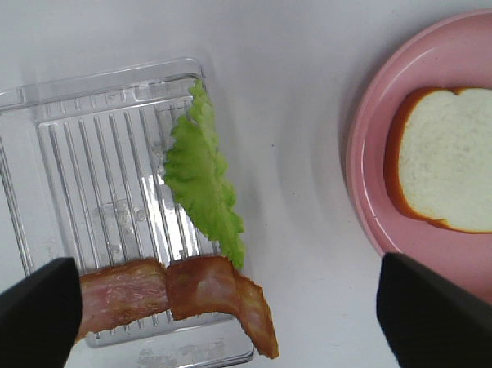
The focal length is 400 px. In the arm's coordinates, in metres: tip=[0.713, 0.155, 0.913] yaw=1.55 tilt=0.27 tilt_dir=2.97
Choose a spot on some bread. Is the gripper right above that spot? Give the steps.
Bread: at (438, 150)
Spot straight below the gripper: (214, 199)
Offset right in the picture ≈ 0.154 m
Offset up in the picture ≈ 0.038 m
Picture right, in the arm's axes = (cos(yaw), sin(yaw)) = (cos(1.55), sin(1.55)) = (0.021, 1.000)
Picture up, in the arm's axes = (-sin(yaw), cos(yaw)) = (-1.000, 0.021)
Move = offset right × picture right + offset up × picture up = 0.154 × (0.021, 1.000) + 0.038 × (-1.000, 0.021) = (-0.035, 0.155) m
Target = tip + move = (0.713, 0.155) + (-0.035, 0.155) = (0.678, 0.310) m
Distance to move = √((-0.035)² + 0.155²) = 0.159 m
Lined up (within 0.02 m)? 0.159 ≥ 0.02, so no
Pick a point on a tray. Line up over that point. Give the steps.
Tray: at (82, 142)
Spot straight below the gripper: (214, 199)
Offset right in the picture ≈ -0.098 m
Offset up in the picture ≈ 0.038 m
Picture right, in the arm's axes = (cos(yaw), sin(yaw)) = (cos(1.55), sin(1.55)) = (0.021, 1.000)
Picture up, in the arm's axes = (-sin(yaw), cos(yaw)) = (-1.000, 0.021)
Move = offset right × picture right + offset up × picture up = -0.098 × (0.021, 1.000) + 0.038 × (-1.000, 0.021) = (-0.040, -0.097) m
Target = tip + move = (0.713, 0.155) + (-0.040, -0.097) = (0.673, 0.058) m
Distance to move = √((-0.040)² + (-0.097)²) = 0.105 m
Lined up before moving (within 0.02 m)? 0.105 ≥ 0.02, so no
